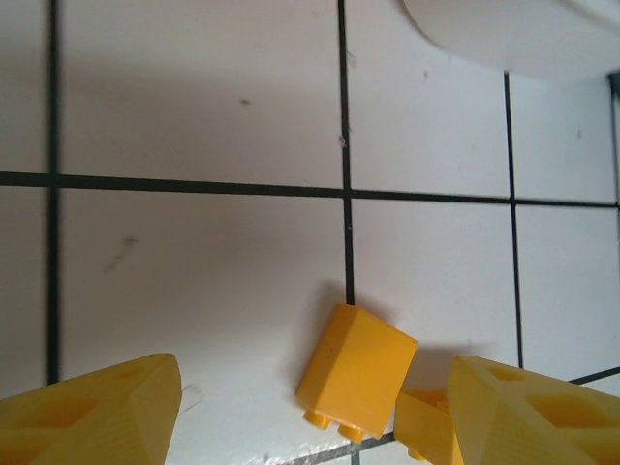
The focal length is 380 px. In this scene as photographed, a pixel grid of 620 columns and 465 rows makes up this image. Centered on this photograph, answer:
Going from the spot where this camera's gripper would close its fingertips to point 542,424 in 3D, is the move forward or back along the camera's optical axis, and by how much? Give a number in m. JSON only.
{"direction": "back", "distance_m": 0.032}

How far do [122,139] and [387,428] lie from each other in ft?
0.48

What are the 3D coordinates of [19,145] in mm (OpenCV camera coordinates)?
(-82, -25, 107)

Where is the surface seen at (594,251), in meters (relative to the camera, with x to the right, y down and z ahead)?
(0.170, 0.010, 0.226)

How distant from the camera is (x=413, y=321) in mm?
165

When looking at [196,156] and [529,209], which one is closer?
[196,156]

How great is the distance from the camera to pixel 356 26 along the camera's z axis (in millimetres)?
159

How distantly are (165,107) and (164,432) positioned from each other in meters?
0.10

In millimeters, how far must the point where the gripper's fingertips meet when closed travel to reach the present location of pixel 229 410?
52

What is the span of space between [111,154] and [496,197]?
0.17 metres

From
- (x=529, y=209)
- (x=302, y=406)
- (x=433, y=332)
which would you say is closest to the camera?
(x=302, y=406)

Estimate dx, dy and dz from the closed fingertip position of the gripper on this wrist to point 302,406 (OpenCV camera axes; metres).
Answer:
(-0.003, 0.029, 0.047)

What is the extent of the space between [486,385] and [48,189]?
12.4 cm

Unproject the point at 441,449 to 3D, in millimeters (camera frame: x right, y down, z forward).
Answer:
(47, 77, 135)

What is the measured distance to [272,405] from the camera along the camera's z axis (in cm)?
13.6

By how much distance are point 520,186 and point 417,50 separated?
89mm

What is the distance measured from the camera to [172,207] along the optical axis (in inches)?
4.90

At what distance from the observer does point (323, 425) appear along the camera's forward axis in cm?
13.0

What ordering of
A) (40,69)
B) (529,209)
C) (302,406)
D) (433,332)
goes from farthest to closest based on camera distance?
(529,209) > (433,332) > (302,406) > (40,69)

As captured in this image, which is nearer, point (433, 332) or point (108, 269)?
point (108, 269)

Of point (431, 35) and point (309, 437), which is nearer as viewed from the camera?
point (309, 437)

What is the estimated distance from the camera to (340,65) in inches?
6.09

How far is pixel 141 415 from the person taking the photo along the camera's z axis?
75mm

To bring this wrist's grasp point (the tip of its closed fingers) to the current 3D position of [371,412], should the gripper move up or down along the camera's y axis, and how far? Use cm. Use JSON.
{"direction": "down", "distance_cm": 2.9}

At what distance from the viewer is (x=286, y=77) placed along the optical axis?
144 mm

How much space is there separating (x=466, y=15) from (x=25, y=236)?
0.17 metres

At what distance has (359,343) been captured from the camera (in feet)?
0.45
